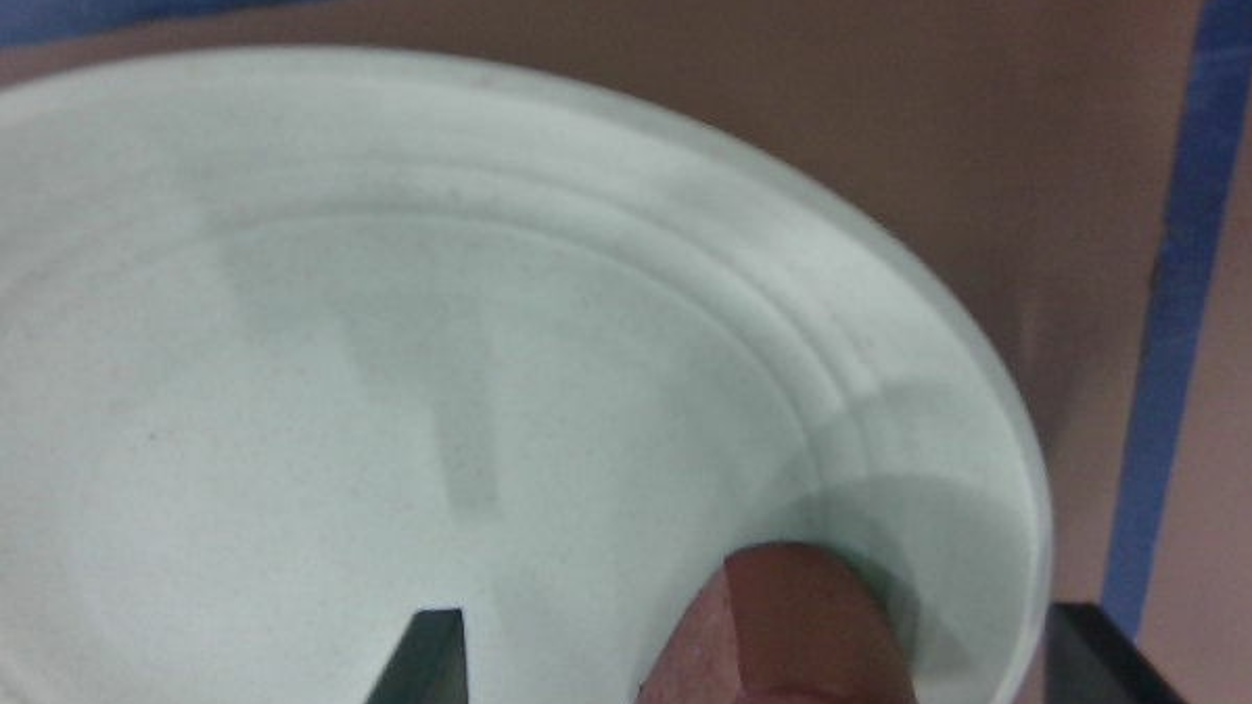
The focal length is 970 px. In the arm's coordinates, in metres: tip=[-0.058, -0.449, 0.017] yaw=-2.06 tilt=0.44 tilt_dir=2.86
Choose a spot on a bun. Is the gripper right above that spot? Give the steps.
Bun: at (784, 667)
Where the gripper would land: (749, 630)
Offset right in the picture ≈ 0.002 m
Offset up in the picture ≈ 0.009 m (measured in the arm's xy plane; from this camera angle, the point appears below the landing spot)
Picture right, in the arm's axes = (cos(yaw), sin(yaw)) = (cos(-2.06), sin(-2.06)) = (-0.470, -0.883)
Picture up, in the arm's axes = (-sin(yaw), cos(yaw)) = (0.883, -0.470)
Move = offset right × picture right + offset up × picture up = 0.002 × (-0.470, -0.883) + 0.009 × (0.883, -0.470) = (0.007, -0.006) m
Target = tip + move = (-0.058, -0.449) + (0.007, -0.006) = (-0.051, -0.455) m
Length of the move = √(0.007² + (-0.006)²) = 0.009 m
Lined up (within 0.02 m)? 0.009 < 0.02, so yes
